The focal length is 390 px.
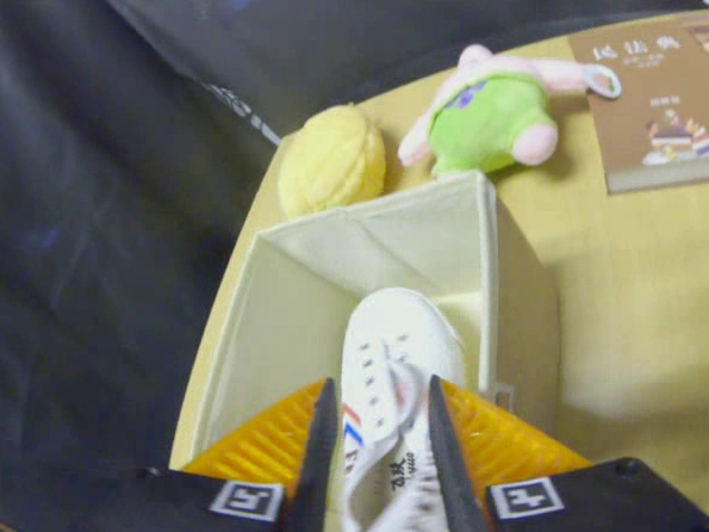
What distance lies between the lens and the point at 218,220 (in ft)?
2.660

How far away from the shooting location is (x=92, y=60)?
0.560m

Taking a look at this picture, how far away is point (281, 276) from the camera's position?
0.301 m

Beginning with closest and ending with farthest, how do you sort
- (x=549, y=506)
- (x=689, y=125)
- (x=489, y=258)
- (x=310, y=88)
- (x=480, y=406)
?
(x=549, y=506), (x=480, y=406), (x=489, y=258), (x=689, y=125), (x=310, y=88)

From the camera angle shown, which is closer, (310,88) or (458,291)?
(458,291)

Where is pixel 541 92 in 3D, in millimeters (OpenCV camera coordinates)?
(173, -185, 301)

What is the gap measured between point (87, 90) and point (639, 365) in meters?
0.960

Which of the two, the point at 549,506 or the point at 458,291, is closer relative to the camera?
the point at 549,506

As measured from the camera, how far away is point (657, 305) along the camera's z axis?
238mm

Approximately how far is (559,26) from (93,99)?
2.961 ft

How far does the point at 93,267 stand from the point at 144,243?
0.397 feet

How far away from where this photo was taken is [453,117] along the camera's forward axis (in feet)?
1.087

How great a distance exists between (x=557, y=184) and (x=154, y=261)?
697mm

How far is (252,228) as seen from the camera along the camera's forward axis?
2.295 ft

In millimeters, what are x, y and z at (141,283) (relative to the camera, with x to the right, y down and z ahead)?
(-411, 45, 675)

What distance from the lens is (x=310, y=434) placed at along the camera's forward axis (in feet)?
0.350

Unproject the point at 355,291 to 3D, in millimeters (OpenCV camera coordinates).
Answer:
(1, 27, 352)

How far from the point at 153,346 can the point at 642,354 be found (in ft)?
2.503

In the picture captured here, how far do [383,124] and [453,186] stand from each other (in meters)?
0.432

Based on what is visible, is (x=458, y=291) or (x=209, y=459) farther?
(x=458, y=291)

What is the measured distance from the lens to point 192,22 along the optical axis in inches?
24.25

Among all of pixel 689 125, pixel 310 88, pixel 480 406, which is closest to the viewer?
pixel 480 406

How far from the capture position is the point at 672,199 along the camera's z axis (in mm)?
254
